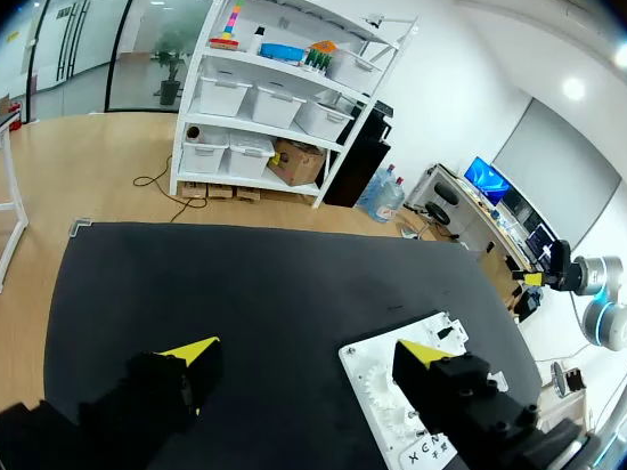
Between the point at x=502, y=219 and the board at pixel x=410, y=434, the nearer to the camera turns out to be the board at pixel x=410, y=434.
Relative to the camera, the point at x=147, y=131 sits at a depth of 1.75 m.
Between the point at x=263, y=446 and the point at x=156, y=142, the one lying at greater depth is the point at x=156, y=142.
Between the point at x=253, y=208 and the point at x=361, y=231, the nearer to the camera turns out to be the point at x=253, y=208.
